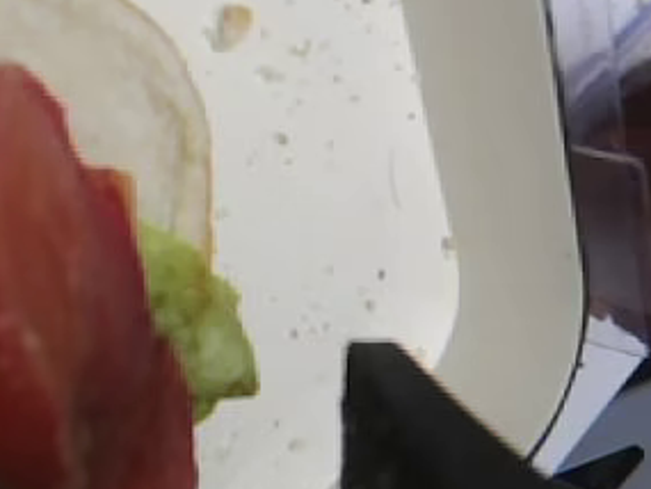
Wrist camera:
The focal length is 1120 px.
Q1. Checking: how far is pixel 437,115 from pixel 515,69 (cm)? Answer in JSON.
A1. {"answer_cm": 1.9}

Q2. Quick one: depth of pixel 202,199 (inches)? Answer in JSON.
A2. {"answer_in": 6.2}

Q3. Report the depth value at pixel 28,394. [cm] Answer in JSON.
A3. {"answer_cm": 9.2}

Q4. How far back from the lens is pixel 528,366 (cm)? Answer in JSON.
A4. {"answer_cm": 23.8}

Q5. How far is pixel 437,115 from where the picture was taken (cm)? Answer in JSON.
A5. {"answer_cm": 21.7}

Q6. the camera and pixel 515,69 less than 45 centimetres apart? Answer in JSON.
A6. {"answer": true}

